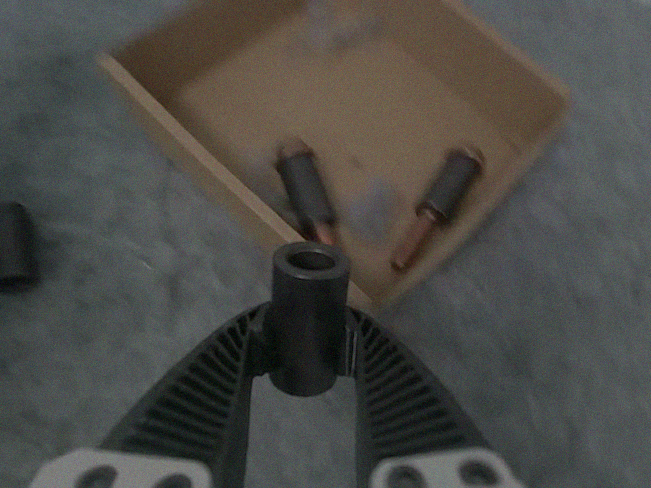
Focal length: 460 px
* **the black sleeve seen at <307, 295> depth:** 107 millimetres
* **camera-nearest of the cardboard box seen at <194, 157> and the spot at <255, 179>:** The cardboard box seen at <194, 157>
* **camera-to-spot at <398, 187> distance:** 236 millimetres
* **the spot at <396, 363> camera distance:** 106 millimetres
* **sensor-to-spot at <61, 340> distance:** 191 millimetres
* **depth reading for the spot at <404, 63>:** 275 millimetres
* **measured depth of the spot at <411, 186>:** 237 millimetres
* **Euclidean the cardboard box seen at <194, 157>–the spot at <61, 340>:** 93 millimetres
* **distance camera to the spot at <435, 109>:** 261 millimetres
